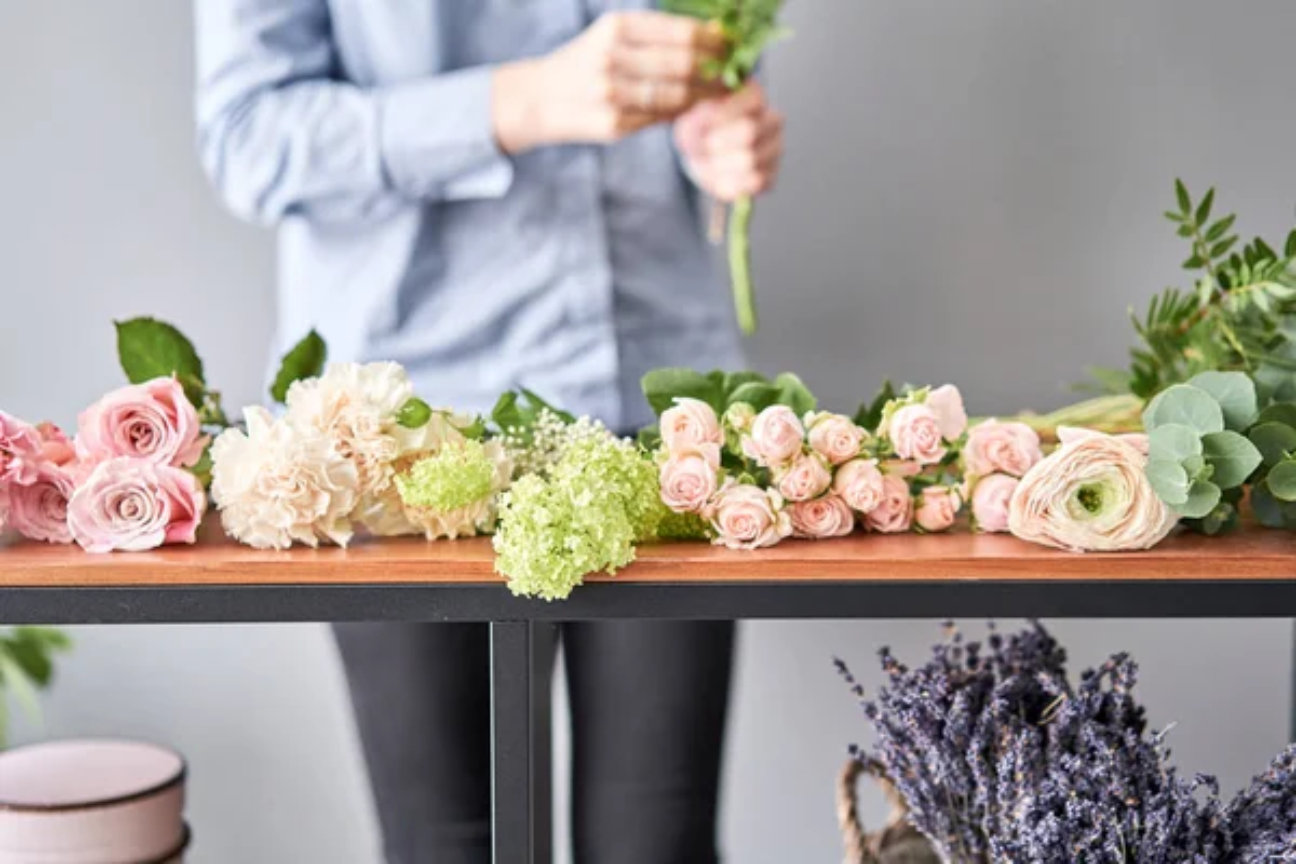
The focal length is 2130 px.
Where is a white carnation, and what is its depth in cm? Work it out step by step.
Position in the image: (281, 484)
Edges: (212, 448), (351, 523)
Apparent size = √((351 − 212)² + (523 − 448)²) = 158 px
True size ≈ 8.1 cm
Depth = focal length × true size ÷ apparent size = 2130 × 8.1 ÷ 158 = 109.2 cm
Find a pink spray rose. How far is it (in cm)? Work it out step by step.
Position in the image: (135, 506)
Edges: (68, 515), (204, 500)
Apparent size = √((204 − 68)² + (515 − 500)²) = 137 px
True size ≈ 7.1 cm
Depth = focal length × true size ÷ apparent size = 2130 × 7.1 ÷ 137 = 110.4 cm
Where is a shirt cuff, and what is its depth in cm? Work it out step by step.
Position in the image: (443, 137)
Edges: (409, 83), (480, 197)
Apparent size = √((480 − 409)² + (197 − 83)²) = 134 px
True size ≈ 9.3 cm
Depth = focal length × true size ÷ apparent size = 2130 × 9.3 ÷ 134 = 147.8 cm
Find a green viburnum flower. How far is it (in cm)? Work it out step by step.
Position in the image: (577, 517)
Edges: (504, 575), (649, 461)
Apparent size = √((649 − 504)² + (575 − 461)²) = 184 px
True size ≈ 9.2 cm
Depth = focal length × true size ÷ apparent size = 2130 × 9.2 ÷ 184 = 106.5 cm
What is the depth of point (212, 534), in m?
1.152
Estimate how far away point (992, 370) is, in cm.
193.3
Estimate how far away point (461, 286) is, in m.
1.495
